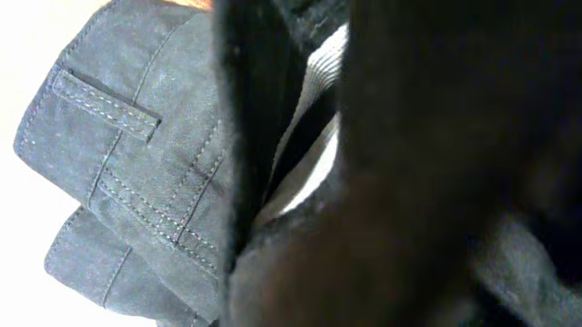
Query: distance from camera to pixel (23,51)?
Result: 215 mm
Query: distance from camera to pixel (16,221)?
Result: 200 mm
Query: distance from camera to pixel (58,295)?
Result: 189 mm
